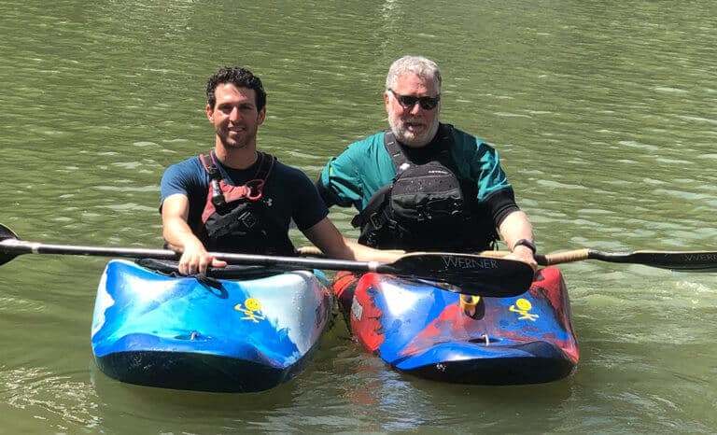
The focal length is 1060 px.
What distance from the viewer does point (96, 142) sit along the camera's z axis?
9508mm

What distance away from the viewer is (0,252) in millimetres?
5305

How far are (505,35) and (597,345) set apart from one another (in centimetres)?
1300

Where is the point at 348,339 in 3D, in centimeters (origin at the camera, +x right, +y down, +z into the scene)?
(-5, 64, 551)

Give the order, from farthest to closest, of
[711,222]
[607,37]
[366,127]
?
[607,37]
[366,127]
[711,222]

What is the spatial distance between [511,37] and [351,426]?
46.6ft

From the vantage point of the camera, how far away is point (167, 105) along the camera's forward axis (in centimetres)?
1116

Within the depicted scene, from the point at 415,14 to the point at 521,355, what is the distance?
16719 millimetres

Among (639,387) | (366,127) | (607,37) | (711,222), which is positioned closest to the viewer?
(639,387)

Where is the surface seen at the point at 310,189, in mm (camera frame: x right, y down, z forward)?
(-238, -136, 5234)

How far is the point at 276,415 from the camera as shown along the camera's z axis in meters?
4.53

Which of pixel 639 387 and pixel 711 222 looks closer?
pixel 639 387

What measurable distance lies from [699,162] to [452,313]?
19.1 ft

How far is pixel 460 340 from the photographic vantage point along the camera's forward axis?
15.6ft

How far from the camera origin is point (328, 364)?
5.18m

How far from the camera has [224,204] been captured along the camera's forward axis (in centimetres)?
503

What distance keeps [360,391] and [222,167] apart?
1.26 meters

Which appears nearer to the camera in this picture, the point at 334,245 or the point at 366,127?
the point at 334,245

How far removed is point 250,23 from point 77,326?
1283 centimetres

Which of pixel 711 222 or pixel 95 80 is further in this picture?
pixel 95 80

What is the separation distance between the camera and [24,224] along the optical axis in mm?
7121

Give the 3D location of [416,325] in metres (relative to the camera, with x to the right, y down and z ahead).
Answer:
(0.28, 0.51, 4.98)

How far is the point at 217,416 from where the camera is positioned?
4449mm
